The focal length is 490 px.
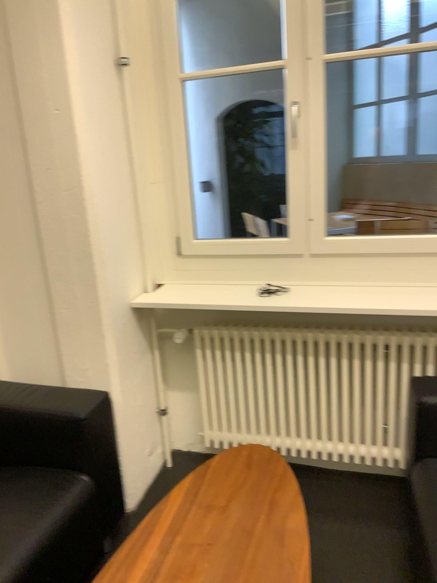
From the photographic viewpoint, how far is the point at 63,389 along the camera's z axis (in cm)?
183

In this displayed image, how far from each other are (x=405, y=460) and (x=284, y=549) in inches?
41.3

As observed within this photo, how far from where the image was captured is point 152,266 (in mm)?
2285

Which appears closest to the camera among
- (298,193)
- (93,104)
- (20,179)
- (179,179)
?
(93,104)

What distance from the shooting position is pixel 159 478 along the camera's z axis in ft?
7.51

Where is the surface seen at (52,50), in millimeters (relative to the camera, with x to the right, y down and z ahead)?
(-581, -827, 1710)

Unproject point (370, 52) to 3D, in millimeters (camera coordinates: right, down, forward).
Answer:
(606, -918, 1917)

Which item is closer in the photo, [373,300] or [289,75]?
[373,300]

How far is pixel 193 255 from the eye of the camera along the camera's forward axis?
2334 mm

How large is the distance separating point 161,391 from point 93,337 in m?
0.55

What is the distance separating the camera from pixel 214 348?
222 cm

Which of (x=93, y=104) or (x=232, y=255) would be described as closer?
(x=93, y=104)

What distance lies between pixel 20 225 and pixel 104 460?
0.98 metres

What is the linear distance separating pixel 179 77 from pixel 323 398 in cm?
156

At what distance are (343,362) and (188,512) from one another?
879 millimetres

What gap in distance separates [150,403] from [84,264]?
2.41 feet

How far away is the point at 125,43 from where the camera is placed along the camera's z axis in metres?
1.93

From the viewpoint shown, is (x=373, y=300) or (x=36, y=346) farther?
(x=36, y=346)

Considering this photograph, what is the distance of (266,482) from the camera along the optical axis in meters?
1.63

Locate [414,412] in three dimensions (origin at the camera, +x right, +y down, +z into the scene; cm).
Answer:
(87, 56, 215)

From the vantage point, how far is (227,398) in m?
2.25

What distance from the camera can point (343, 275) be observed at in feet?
6.99

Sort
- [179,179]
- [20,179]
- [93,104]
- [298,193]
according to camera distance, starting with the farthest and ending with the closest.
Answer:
[179,179]
[298,193]
[20,179]
[93,104]
